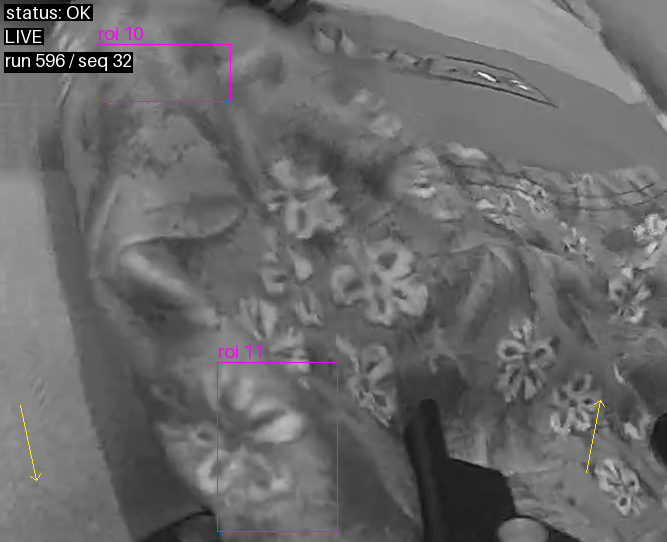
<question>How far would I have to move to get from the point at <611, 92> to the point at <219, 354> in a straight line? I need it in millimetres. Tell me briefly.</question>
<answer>499mm or so.</answer>
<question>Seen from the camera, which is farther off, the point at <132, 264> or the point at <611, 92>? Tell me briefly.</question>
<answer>Looks like the point at <611, 92>.</answer>
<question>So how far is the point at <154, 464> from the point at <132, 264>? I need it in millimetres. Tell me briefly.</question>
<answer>32mm</answer>
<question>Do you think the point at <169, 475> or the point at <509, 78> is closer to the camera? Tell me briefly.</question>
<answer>Looks like the point at <169, 475>.</answer>
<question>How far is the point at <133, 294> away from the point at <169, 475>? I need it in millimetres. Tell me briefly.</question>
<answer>Just about 29mm.</answer>
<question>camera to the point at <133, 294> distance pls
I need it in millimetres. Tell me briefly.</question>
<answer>That's 84mm.</answer>
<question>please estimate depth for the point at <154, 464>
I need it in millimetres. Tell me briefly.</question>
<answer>Close to 90mm.</answer>
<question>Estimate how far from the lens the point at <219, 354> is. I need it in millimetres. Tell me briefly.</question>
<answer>81mm, roughly.</answer>
